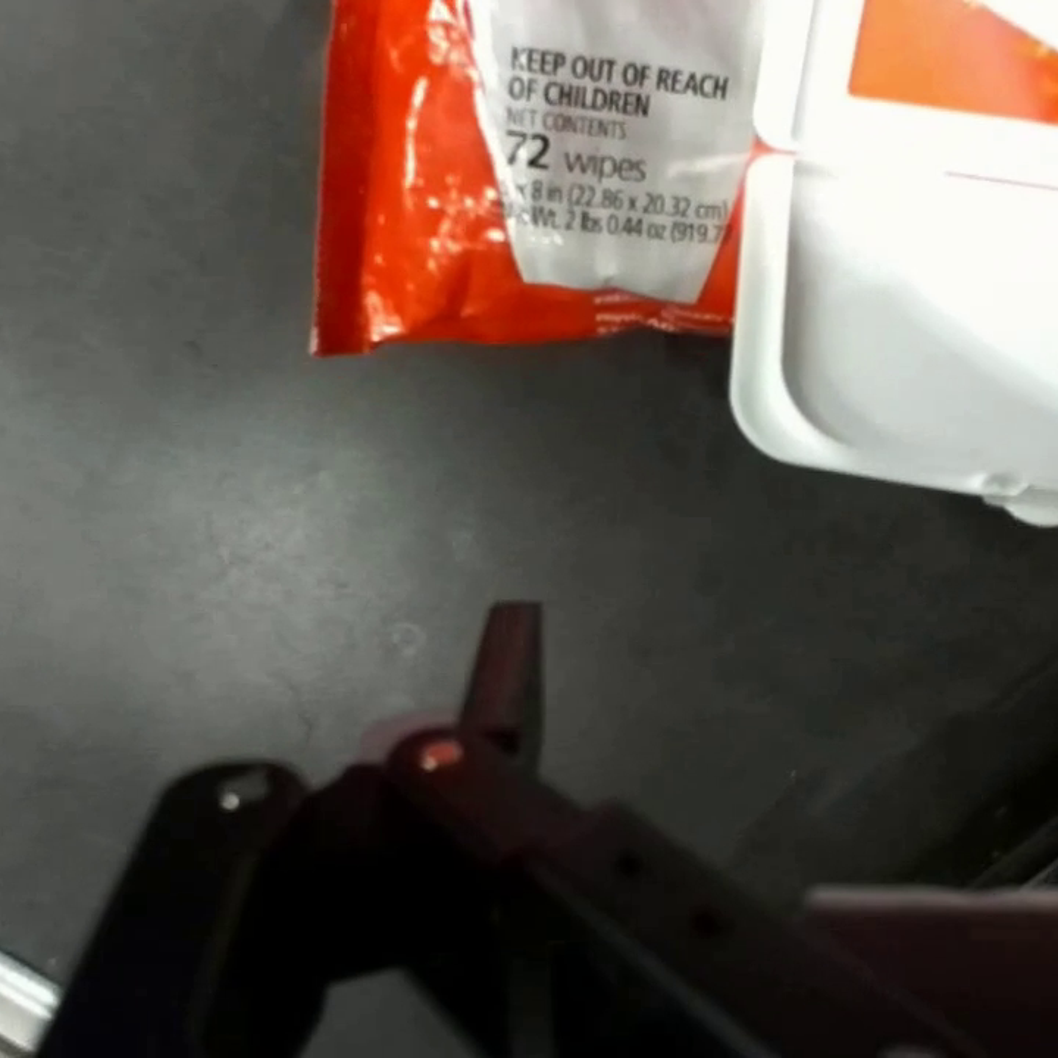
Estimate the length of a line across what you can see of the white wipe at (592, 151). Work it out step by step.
Actual size ≈ 4.7 cm
Opposite edges: (492, 151), (750, 151)
Size in pixels = 750 - 492 = 258 px
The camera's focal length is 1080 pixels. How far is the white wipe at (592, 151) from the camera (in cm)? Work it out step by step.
Distance from the camera = focal length × actual size / size in pixels = 1080 × 4.7 / 258 = 19.7 cm
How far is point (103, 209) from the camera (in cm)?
24.4
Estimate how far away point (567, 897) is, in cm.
8.8
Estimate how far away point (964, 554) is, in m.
0.264
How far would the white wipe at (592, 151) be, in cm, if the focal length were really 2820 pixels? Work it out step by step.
Distance from the camera = focal length × actual size / size in pixels = 2820 × 4.7 / 258 = 51.4 cm
